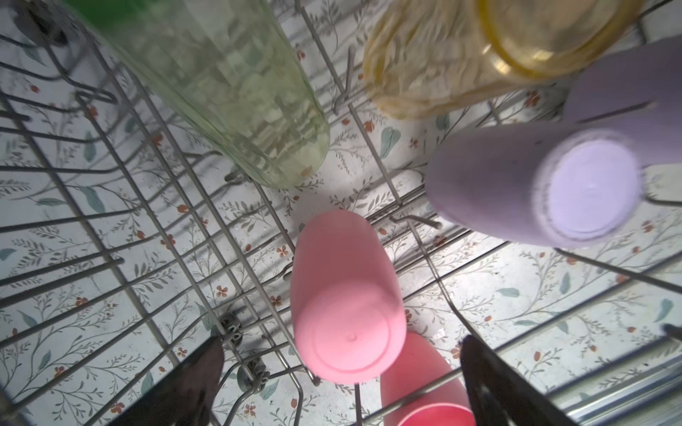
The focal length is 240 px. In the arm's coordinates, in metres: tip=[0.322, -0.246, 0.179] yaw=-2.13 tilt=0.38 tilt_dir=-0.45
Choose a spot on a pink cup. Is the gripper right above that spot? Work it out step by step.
Pink cup: pixel (346, 299)
Spot straight below the gripper: (341, 319)
Gap right in the image ≈ 0.002 m
Gap up in the image ≈ 0.010 m
Image right, in the arm's axes = (cos(yaw), sin(yaw)) = (cos(-2.13), sin(-2.13)) = (-0.531, -0.848)
Image up, in the arm's axes = (-sin(yaw), cos(yaw)) = (0.848, -0.531)
Move = gap right × image right + gap up × image up = 0.002 × (-0.531, -0.848) + 0.010 × (0.848, -0.531) = (0.007, -0.007) m
Goal = tip + move = (0.322, -0.246) + (0.007, -0.007) = (0.329, -0.253) m
Distance to move = √(0.007² + (-0.007)²) = 0.010 m
Lined up (within 0.02 m)? 0.010 < 0.02, so yes
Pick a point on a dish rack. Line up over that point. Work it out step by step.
Dish rack: pixel (396, 212)
Spot straight below the gripper: (341, 319)
Gap right in the image ≈ 0.055 m
Gap up in the image ≈ 0.038 m
Image right, in the arm's axes = (cos(yaw), sin(yaw)) = (cos(-2.13), sin(-2.13)) = (-0.531, -0.848)
Image up, in the arm's axes = (-sin(yaw), cos(yaw)) = (0.848, -0.531)
Move = gap right × image right + gap up × image up = 0.055 × (-0.531, -0.848) + 0.038 × (0.848, -0.531) = (0.003, -0.067) m
Goal = tip + move = (0.322, -0.246) + (0.003, -0.067) = (0.325, -0.313) m
Distance to move = √(0.003² + (-0.067)²) = 0.067 m
Lined up before moving (within 0.02 m)? 0.067 ≥ 0.02, so no
